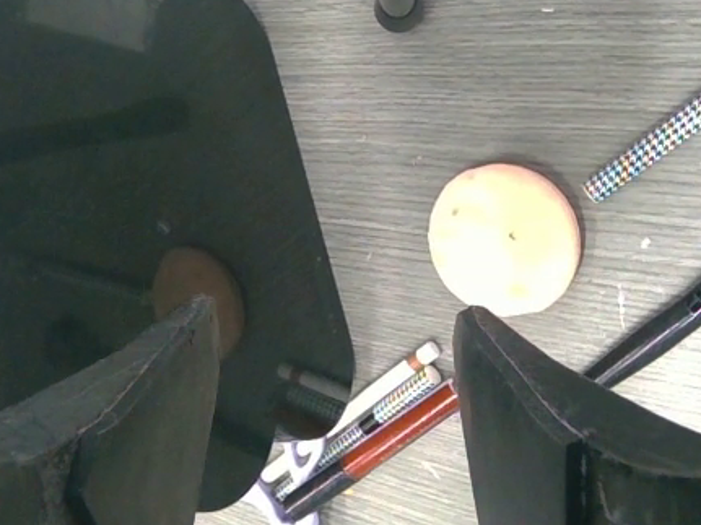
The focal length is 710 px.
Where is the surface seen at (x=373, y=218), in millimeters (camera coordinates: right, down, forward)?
(10, -19, 306)

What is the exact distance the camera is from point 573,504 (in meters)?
0.074

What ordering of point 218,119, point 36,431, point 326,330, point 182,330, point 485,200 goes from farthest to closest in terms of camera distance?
1. point 326,330
2. point 218,119
3. point 485,200
4. point 182,330
5. point 36,431

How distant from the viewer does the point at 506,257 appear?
0.875 feet

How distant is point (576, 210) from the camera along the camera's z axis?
0.261 meters

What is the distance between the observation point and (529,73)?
260 millimetres

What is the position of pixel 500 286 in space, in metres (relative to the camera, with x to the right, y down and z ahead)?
(0.058, 0.009, 0.271)

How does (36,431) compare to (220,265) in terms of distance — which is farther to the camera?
(220,265)

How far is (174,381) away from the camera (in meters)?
0.113

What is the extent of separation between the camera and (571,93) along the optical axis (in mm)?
254

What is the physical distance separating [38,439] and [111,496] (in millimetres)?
13

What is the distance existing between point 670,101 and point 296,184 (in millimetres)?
155

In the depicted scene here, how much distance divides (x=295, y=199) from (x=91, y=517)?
24.2 centimetres

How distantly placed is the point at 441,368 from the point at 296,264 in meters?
0.077

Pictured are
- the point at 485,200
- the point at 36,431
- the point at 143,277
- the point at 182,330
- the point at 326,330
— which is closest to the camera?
the point at 36,431

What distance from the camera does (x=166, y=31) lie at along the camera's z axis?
0.884ft

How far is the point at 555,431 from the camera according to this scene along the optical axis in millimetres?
82

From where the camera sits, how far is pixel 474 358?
12.5 cm

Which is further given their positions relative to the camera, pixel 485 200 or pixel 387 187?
pixel 387 187

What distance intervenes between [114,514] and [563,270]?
0.678 feet

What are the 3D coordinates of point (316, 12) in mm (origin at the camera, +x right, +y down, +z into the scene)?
(-15, -109, 300)

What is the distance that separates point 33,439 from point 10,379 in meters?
0.130

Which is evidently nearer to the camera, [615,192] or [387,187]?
[615,192]
